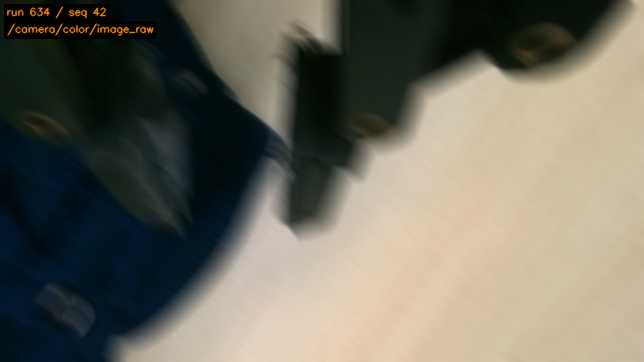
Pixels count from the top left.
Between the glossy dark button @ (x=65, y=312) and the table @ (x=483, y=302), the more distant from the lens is the table.
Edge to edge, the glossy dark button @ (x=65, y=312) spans 1.4 centimetres.
